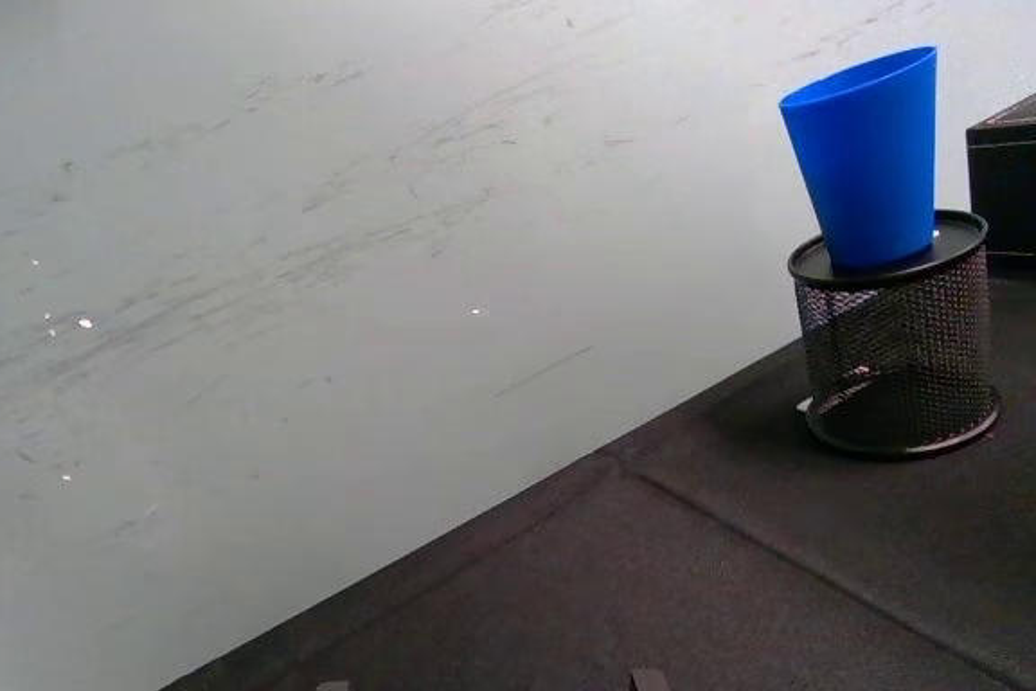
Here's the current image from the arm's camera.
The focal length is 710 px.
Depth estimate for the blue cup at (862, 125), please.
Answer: 30.0 cm
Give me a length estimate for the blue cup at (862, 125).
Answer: 9.4 cm
